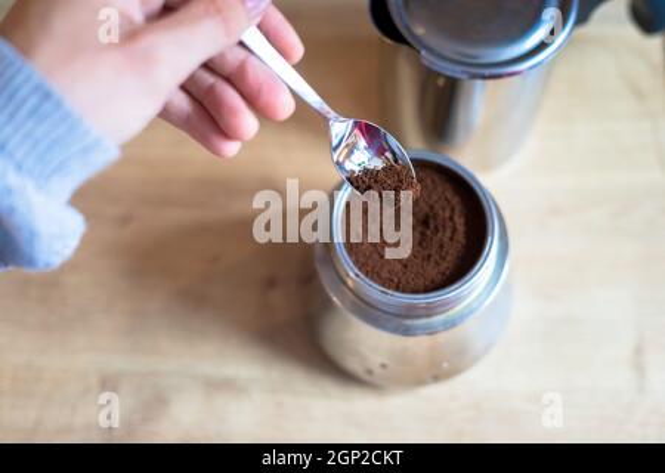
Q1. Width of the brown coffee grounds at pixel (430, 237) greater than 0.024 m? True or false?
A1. true

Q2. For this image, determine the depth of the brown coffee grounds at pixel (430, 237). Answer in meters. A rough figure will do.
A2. 0.50 m

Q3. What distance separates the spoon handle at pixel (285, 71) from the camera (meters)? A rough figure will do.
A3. 0.49 m

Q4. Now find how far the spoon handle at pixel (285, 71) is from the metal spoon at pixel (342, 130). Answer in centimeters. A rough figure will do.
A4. 3 cm

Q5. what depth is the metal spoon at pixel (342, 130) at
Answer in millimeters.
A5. 499 mm

